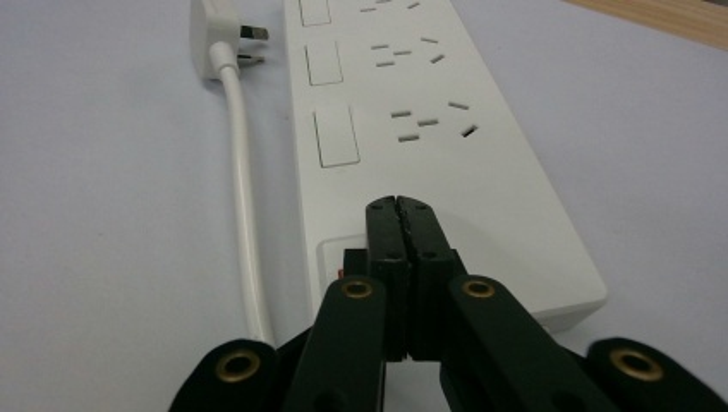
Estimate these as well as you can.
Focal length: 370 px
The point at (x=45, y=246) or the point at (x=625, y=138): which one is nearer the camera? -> The point at (x=45, y=246) is nearer.
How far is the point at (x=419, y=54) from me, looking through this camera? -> I'd say 16.5 cm.
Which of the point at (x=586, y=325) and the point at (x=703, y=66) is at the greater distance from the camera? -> I'd go with the point at (x=703, y=66).
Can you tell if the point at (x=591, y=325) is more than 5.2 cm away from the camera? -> yes
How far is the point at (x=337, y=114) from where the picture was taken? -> It's about 14.4 cm away.
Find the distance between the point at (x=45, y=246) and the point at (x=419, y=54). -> Estimated: 17.2 cm.
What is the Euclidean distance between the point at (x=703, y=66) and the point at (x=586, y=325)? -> About 17.1 cm apart.
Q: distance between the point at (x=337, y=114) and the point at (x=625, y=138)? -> Looks like 13.3 cm.
